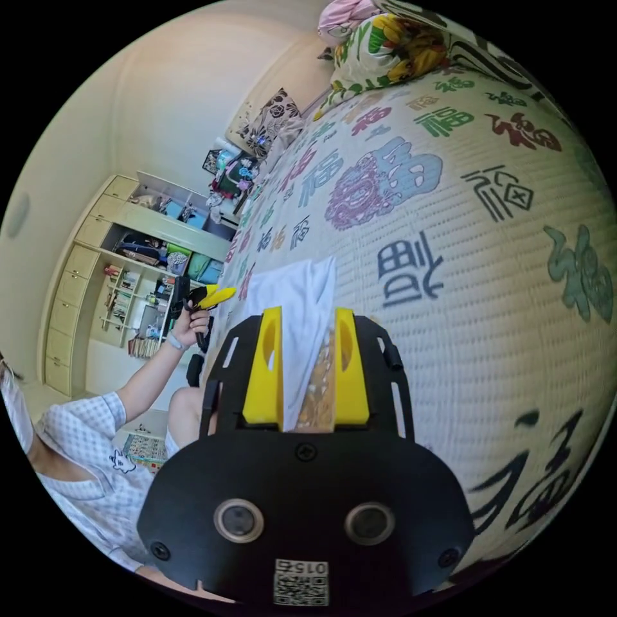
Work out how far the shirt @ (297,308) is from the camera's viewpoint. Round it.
The depth is 26 cm.

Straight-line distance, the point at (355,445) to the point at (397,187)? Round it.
About 25 cm.

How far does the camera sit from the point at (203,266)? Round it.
Approximately 242 cm.

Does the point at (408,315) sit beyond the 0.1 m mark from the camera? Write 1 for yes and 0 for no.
1

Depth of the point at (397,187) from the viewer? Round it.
I'd estimate 17 cm.

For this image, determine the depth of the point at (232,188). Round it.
Around 168 cm.

